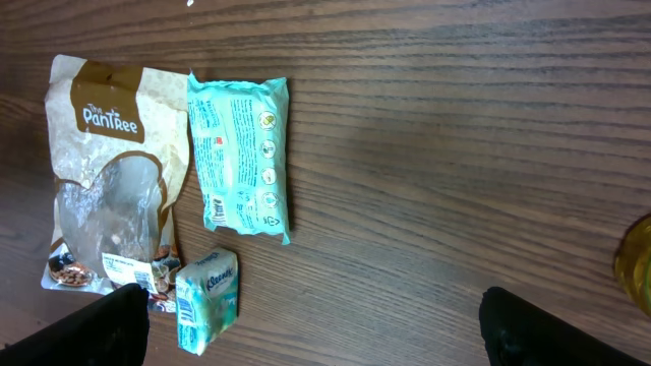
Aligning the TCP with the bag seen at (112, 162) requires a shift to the left.
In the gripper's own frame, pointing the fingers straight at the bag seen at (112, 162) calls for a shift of 18.9 cm to the left and 3.4 cm down.
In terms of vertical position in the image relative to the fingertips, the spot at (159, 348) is further down.
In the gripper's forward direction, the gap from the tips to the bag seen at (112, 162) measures 20.0 cm.
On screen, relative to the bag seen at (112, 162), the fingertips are lower.
